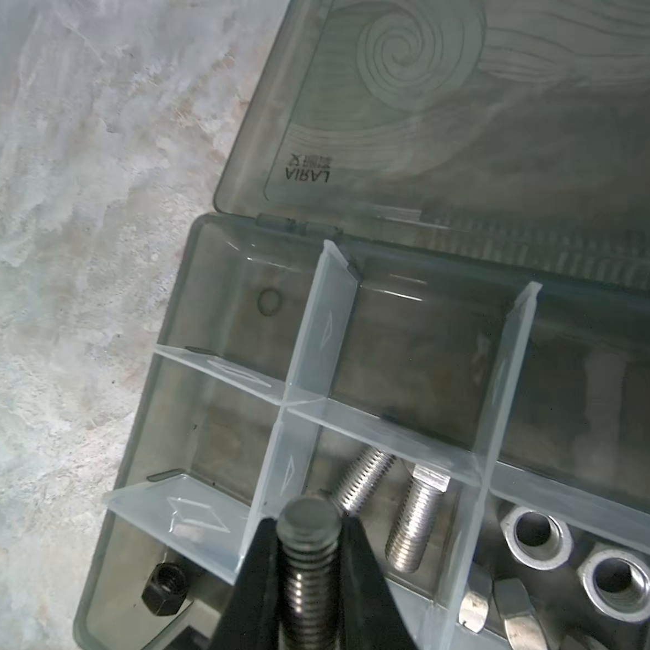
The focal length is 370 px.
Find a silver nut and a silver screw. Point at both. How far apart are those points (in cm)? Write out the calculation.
Silver nut: pixel (621, 584), depth ≈ 14.3 cm
Silver screw: pixel (309, 521), depth ≈ 8.2 cm
Offset across the image ≈ 13.2 cm
Depth offset = 14.3 − 8.2 = 6.1 cm
Distance = √(offset across the image² + depth offset²) = √(13.2² + 6.1²) = 14.5 cm
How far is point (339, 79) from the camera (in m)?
0.217
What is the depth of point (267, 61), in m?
0.241
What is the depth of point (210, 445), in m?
0.215
